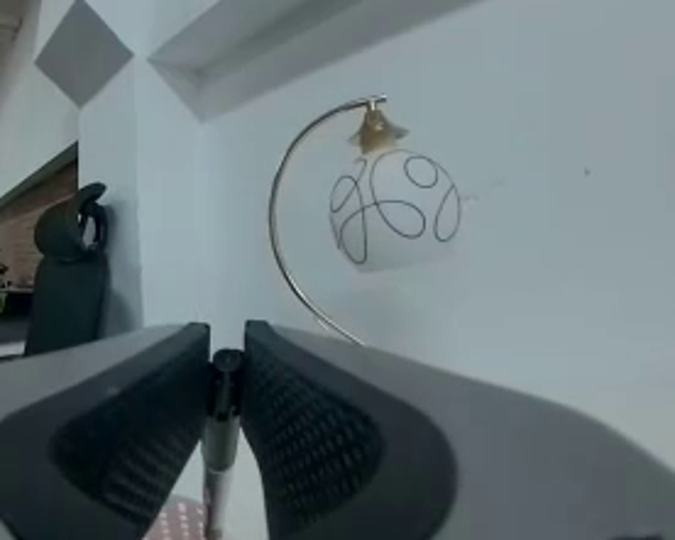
The spot at <302, 316> and the pen at <223, 438> are 634 mm apart.
The spot at <196, 72> appears at a camera distance of 822 mm.
The camera sees the pen at <223, 438> at a depth of 122 mm.
The camera sees the spot at <377, 13> at a depth of 563 mm.
